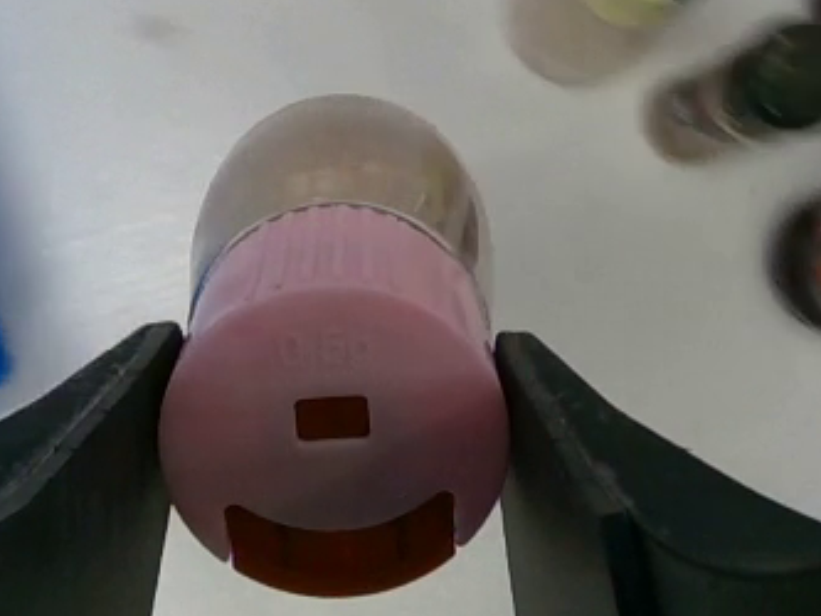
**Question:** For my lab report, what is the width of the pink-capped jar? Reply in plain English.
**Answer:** My estimate is 1.5in.

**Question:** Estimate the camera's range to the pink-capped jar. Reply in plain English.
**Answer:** 4.7in or so.

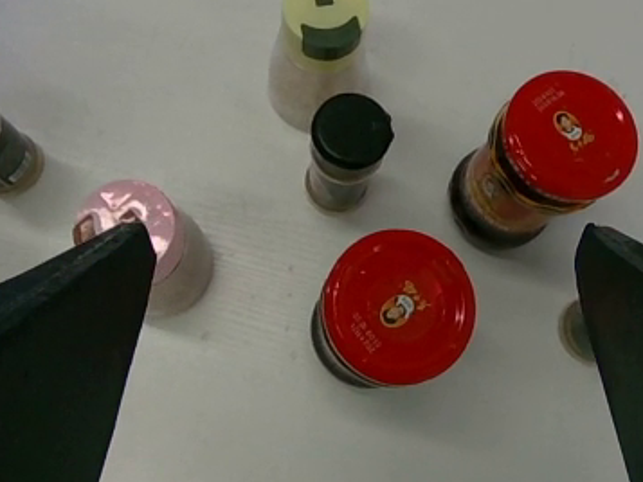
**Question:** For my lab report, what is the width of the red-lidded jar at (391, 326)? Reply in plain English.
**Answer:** My estimate is 2.7in.

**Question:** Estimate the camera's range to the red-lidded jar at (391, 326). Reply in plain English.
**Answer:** 11.6in or so.

